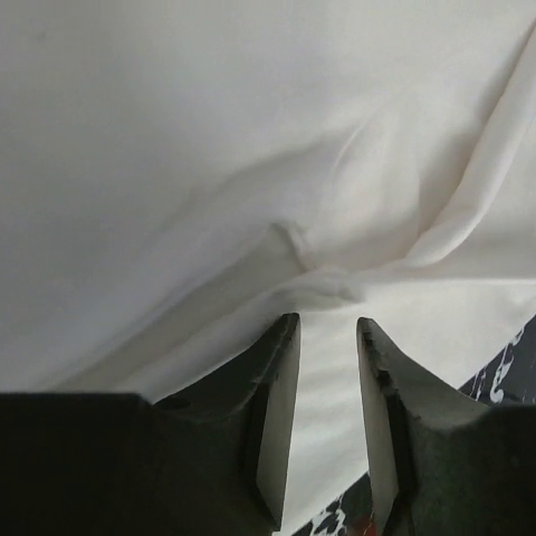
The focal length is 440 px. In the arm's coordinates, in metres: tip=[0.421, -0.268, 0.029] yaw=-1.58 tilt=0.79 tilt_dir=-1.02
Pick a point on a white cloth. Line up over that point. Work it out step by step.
White cloth: pixel (201, 170)
Going straight down, the gripper lands at: (311, 317)
Error right in the picture ~ -0.034 m
Error up in the picture ~ 0.058 m
Picture right, in the arm's axes = (cos(yaw), sin(yaw)) = (cos(-1.58), sin(-1.58)) = (-0.009, -1.000)
Picture up, in the arm's axes = (-sin(yaw), cos(yaw)) = (1.000, -0.009)
Move = error right * picture right + error up * picture up = -0.034 * (-0.009, -1.000) + 0.058 * (1.000, -0.009) = (0.058, 0.033) m
New position = tip + move = (0.421, -0.268) + (0.058, 0.033) = (0.479, -0.235) m
Length of the move = sqrt(0.058**2 + 0.033**2) = 0.067 m
Lined up before moving (within 0.02 m)? 0.067 >= 0.02, so no
